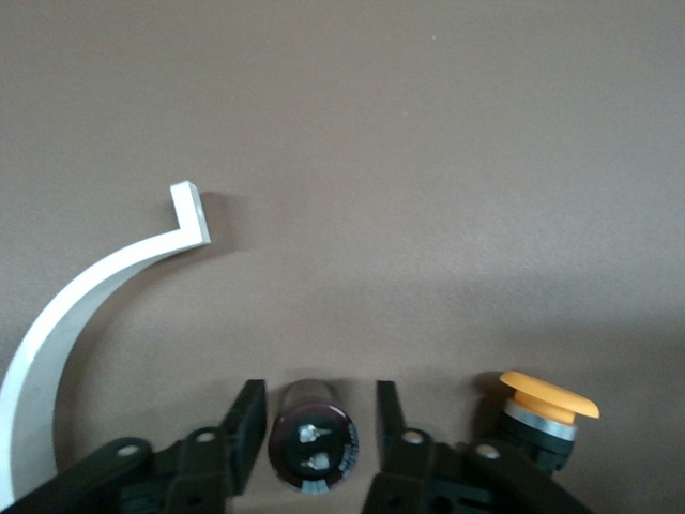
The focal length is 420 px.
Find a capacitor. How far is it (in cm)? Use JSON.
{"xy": [313, 451], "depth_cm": 13.3}
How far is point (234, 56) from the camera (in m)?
0.192
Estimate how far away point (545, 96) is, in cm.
20.7
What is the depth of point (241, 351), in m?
0.178
